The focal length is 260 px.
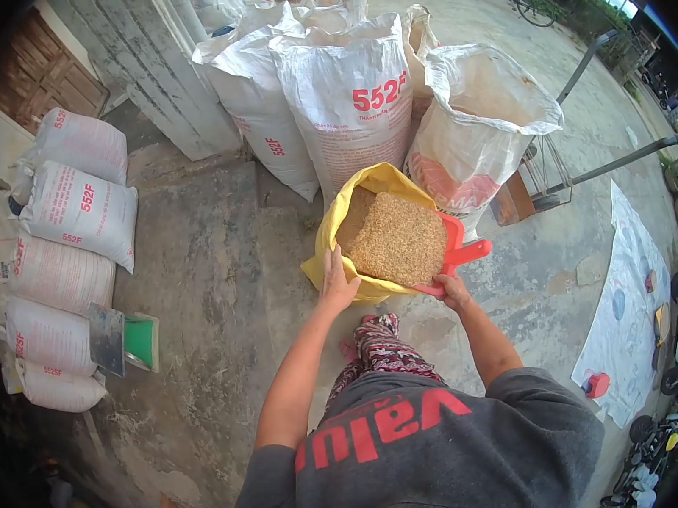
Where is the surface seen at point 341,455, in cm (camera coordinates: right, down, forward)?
(0.2, 20.4, 20.6)

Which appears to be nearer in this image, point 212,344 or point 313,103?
point 313,103

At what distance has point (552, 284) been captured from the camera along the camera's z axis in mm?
1285

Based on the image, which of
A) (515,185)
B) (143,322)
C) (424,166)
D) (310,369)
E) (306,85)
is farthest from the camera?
(515,185)

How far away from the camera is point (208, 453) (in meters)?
1.045

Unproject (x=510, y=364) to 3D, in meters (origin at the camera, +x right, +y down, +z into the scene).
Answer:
(0.293, 0.187, 0.344)

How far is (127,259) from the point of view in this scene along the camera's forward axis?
1.212 m

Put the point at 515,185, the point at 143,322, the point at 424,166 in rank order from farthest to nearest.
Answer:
the point at 515,185 > the point at 143,322 > the point at 424,166

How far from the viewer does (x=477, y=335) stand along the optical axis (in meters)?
0.448

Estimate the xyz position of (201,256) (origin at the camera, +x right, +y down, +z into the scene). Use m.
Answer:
(-0.759, 0.012, 1.298)

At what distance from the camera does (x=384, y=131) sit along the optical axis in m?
0.728

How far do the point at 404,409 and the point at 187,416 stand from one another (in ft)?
4.913

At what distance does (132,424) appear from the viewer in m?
1.064

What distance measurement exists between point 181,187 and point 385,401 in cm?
165.0

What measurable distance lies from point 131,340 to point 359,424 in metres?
1.370

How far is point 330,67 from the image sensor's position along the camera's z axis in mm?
575

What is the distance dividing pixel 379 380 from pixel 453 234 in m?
0.448

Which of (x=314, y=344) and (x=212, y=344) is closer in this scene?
(x=314, y=344)

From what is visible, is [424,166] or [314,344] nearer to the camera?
[314,344]

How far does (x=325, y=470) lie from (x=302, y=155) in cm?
113.3

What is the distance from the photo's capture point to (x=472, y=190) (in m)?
0.725

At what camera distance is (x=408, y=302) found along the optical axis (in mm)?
1332

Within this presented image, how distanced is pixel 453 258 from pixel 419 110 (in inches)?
24.13
